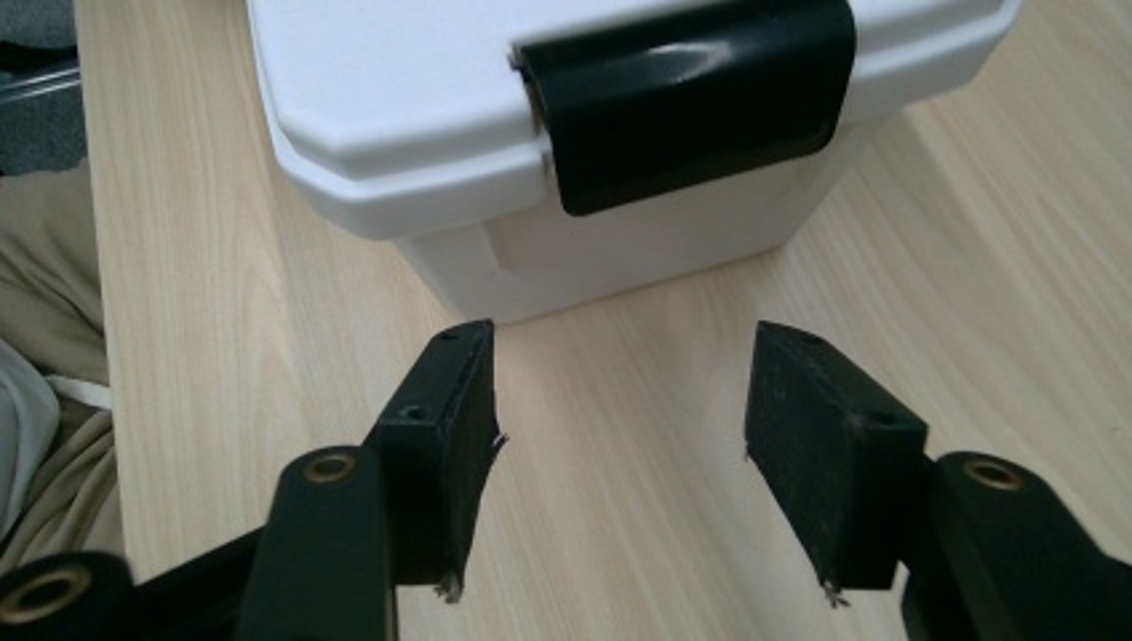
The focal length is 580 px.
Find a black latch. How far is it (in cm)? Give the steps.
Position in the image: (690, 97)
Opposite edges: (551, 130), (851, 64)
Apparent size = √((851 − 551)² + (130 − 64)²) = 307 px
Real size ≈ 6.6 cm
Depth = focal length × real size ÷ apparent size = 580 × 6.6 ÷ 307 = 12.5 cm
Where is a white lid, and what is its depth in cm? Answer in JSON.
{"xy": [407, 137], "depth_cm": 11.7}
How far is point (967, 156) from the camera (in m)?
0.27
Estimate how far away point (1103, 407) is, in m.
0.23
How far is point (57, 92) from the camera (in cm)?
111.5
